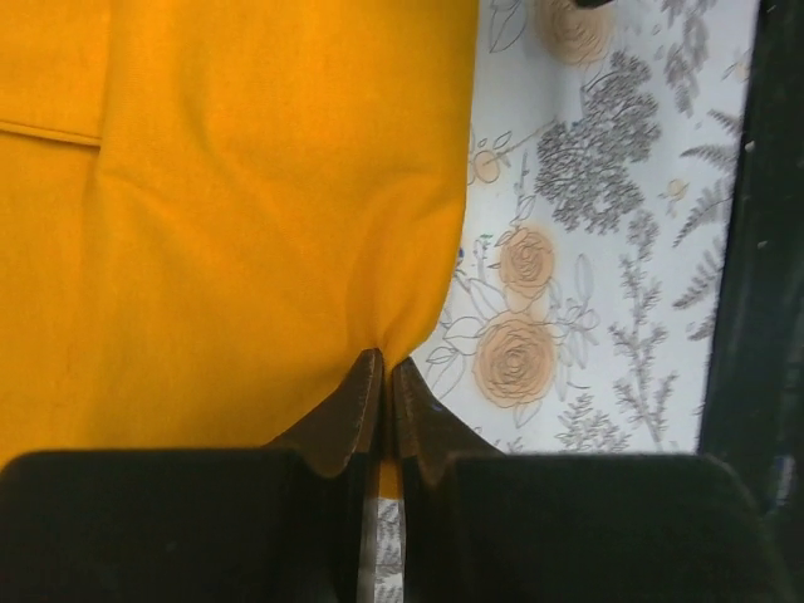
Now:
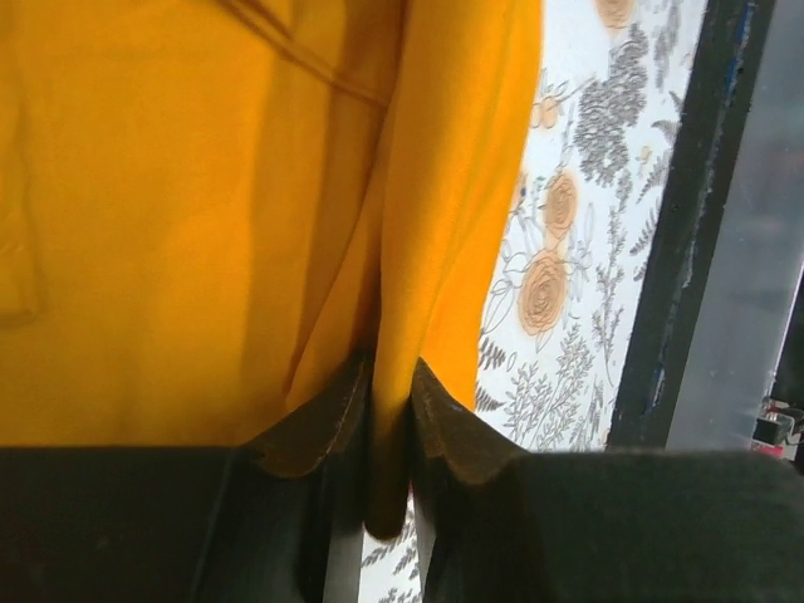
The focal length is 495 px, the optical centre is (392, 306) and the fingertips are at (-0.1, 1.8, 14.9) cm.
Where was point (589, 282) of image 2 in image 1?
[599, 344]
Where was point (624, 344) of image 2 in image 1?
[691, 420]
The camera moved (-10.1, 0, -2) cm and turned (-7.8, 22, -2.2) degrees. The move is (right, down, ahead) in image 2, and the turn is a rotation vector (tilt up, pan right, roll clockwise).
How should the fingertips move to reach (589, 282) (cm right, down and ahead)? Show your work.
Same point in image 1: (599, 344)
Lens distortion: small
With the camera's turn undone = (599, 344) rotated by (7.8, -22, 2.2) degrees = (397, 279)
Disparity in x = 397 - 589 = -192 px
Pixels from centre = 397 - 392 = 5 px
Depth = (focal length × move right - pixels from centre × move ahead) / disparity = (495 × (-10.1) - 5 × (-2)) / (-192) = (-4999.5 - (-10)) / (-192) = -4989.5 / (-192) = 26.0 cm
Right of the camera ≈ 10.5 cm
Down from the camera ≈ -1.3 cm
Offset = (right, down, depth) - fingertips = (10.5, -1.3, 26.0) - (-0.1, 1.8, 14.9) = (10.6, -3.1, 11.1) cm
Between the fingers? no
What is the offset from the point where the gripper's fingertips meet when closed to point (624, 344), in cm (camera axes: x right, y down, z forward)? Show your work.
Same point in image 1: (691, 420)
Lens distortion: small
With the camera's turn undone = (691, 420) rotated by (7.8, -22, 2.2) degrees = (466, 346)
Disparity in x = 466 - 624 = -158 px
Pixels from centre = 466 - 392 = 74 px
Depth = (focal length × move right - pixels from centre × move ahead) / disparity = (495 × (-10.1) - 74 × (-2)) / (-158) = (-4999.5 - (-148)) / (-158) = -4851.5 / (-158) = 30.7 cm
Right of the camera ≈ 14.6 cm
Down from the camera ≈ 2.4 cm
Offset = (right, down, depth) - fingertips = (14.6, 2.4, 30.7) - (-0.1, 1.8, 14.9) = (14.7, 0.6, 15.8) cm
Between the fingers? no
